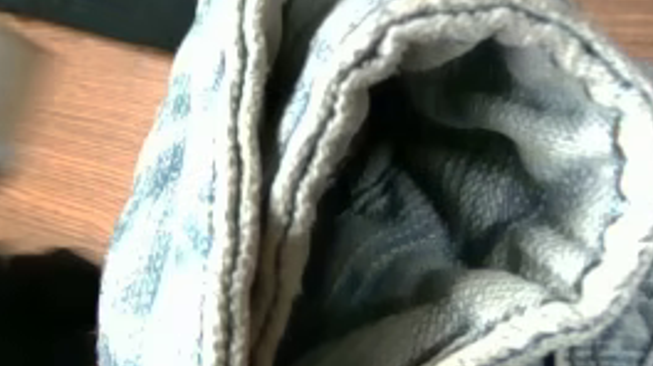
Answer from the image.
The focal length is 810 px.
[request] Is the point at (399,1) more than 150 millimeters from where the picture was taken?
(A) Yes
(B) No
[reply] B
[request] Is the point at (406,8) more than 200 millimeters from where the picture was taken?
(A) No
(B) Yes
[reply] A
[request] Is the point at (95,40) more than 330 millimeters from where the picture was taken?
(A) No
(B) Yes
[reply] B
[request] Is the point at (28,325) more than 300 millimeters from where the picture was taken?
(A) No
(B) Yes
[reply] A
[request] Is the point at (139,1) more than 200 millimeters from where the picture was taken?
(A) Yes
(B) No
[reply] A
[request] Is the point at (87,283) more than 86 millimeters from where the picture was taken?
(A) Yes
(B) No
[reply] A
